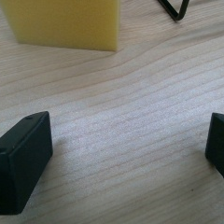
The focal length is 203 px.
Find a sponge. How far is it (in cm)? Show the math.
Location: (64, 23)
Endpoints: (10, 25), (119, 25)
Size in pixels = 119 − 10 = 109 px
True size ≈ 6.8 cm
Distance from the camera = focal length × true size / size in pixels = 203 × 6.8 / 109 = 12.7 cm
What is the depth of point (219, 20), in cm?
15.2
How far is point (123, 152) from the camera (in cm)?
10.3
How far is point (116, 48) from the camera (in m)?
0.13
